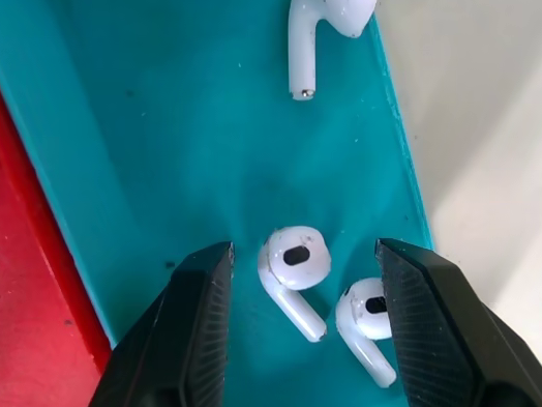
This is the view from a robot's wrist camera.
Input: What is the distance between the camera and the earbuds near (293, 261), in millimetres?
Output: 99 millimetres
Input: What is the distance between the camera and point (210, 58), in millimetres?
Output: 103 millimetres
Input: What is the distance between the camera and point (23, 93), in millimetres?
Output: 70 millimetres
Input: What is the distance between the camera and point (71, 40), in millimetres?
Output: 96 millimetres
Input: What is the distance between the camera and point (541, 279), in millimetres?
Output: 119 millimetres
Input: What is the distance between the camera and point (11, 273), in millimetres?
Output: 110 millimetres
